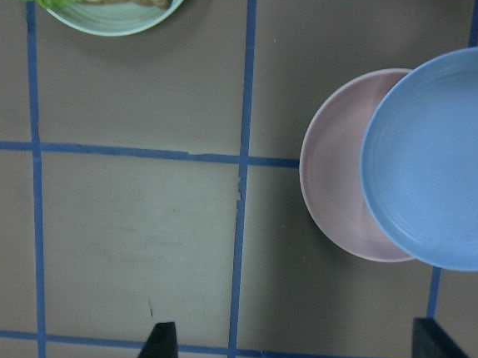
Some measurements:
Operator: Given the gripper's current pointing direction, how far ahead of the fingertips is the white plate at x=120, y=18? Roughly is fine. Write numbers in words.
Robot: twenty-eight centimetres
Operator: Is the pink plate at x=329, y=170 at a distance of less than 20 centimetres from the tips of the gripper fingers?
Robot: nope
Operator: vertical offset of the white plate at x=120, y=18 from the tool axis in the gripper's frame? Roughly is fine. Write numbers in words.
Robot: twenty-one centimetres up
